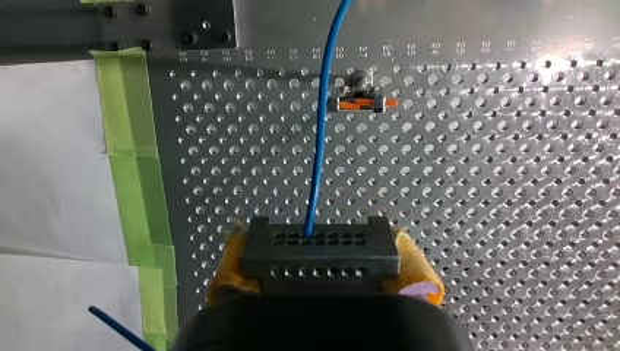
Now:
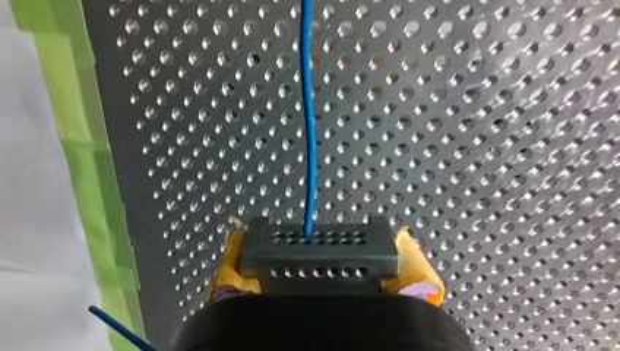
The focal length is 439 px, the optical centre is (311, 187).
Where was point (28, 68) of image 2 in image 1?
[129, 287]
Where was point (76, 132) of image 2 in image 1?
[156, 328]
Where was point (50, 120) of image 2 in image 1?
[138, 320]
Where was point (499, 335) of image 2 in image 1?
out of view
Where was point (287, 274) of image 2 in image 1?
moved
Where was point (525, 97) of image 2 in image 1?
[456, 309]
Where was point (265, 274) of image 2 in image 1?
moved
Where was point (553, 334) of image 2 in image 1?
out of view
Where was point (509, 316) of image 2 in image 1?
out of view
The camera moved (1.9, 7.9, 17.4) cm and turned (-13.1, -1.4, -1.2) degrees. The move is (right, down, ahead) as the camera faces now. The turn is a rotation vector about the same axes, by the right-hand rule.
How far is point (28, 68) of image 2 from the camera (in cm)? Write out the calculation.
In image 1: (129, 287)
Lens distortion: small
Without the rotation = (129, 287) rotated by (13.1, 1.4, 1.2) degrees = (145, 181)
Shift in x = 145 - 28 = 117 px
Pixels from centre = 145 - 311 = -166 px
Depth = (focal length * move right - pixels from centre * move ahead) / shift = (439 * 1.9 - (-166) * 17.4) / 117 = (834.1 - (-2888.4)) / 117 = 3722.5 / 117 = 31.8 cm
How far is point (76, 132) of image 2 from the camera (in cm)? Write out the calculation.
In image 1: (156, 328)
Lens distortion: small
Without the rotation = (156, 328) rotated by (13.1, 1.4, 1.2) degrees = (173, 220)
Shift in x = 173 - 76 = 97 px
Pixels from centre = 173 - 311 = -138 px
Depth = (focal length * move right - pixels from centre * move ahead) / shift = (439 * 1.9 - (-138) * 17.4) / 97 = (834.1 - (-2401.2)) / 97 = 3235.3 / 97 = 33.4 cm
